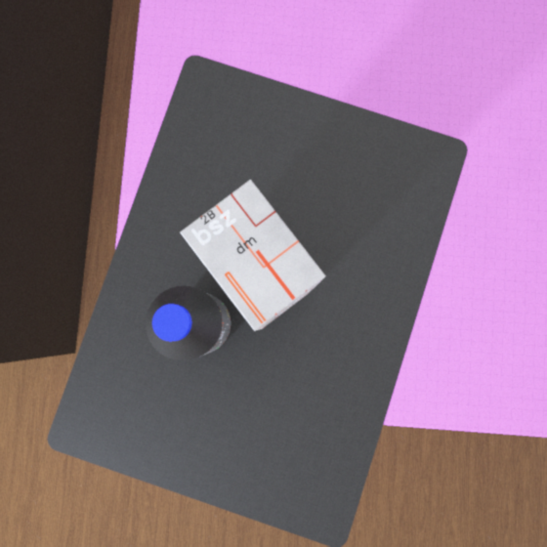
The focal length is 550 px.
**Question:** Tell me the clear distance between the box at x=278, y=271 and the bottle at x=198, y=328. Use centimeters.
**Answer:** 1.7 cm

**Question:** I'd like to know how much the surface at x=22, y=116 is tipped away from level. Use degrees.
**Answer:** 90 deg

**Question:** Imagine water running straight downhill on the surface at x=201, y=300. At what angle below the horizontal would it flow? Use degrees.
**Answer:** 61 deg

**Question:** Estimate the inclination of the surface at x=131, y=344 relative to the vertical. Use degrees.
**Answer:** 90 deg

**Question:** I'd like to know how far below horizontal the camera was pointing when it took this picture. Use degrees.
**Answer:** 85 deg

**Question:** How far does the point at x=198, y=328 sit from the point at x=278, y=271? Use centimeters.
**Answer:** 10.2 cm

